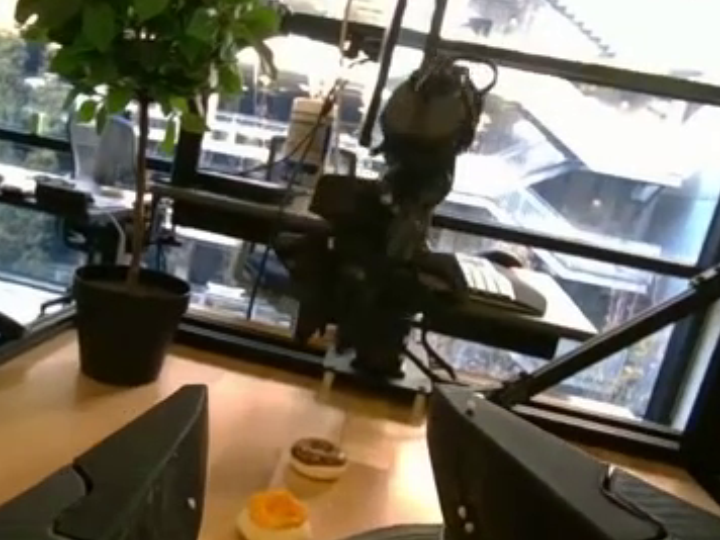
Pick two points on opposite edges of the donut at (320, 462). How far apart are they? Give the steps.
Real size ≈ 4.6 cm
Opposite edges: (292, 459), (346, 459)
Apparent size = 346 - 292 = 54 px
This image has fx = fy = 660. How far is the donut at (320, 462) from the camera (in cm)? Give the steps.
Depth = focal length · real size / apparent size = 660 · 4.6 / 54 = 56.2 cm
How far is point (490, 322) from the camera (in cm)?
111.0
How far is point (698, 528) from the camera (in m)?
0.062
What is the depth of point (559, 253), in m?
3.289
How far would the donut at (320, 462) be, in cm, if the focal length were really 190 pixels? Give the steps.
Depth = focal length · real size / apparent size = 190 · 4.6 / 54 = 16.2 cm
